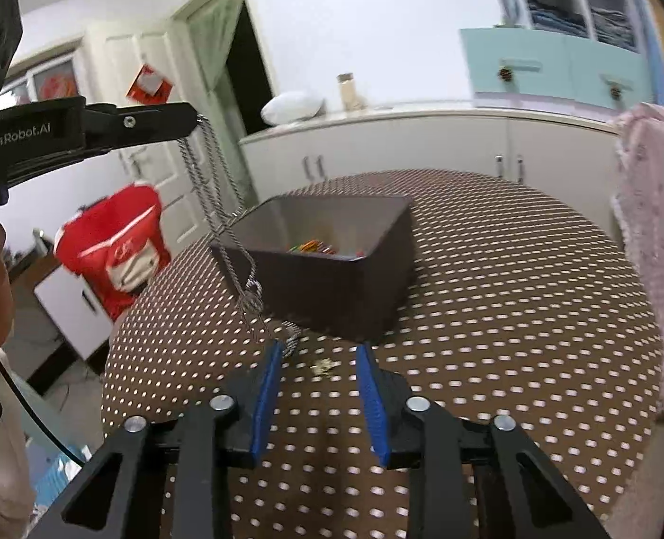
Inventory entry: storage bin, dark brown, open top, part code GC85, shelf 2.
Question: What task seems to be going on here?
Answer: A gripper seems to be handling a grey cord beside an open box, perhaps to put it in or after taking it out.

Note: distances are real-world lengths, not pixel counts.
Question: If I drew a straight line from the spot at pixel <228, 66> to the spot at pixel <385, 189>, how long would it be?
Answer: 235.1 cm.

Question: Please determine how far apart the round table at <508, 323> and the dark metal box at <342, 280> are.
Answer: 12.0 cm.

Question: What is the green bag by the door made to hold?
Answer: The bag near the door is red, not green, and what it is meant to hold isn't clear.

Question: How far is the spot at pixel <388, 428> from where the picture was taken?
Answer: 6.9 cm.

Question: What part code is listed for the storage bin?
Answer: GC85

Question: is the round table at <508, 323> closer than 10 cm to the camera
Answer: No.

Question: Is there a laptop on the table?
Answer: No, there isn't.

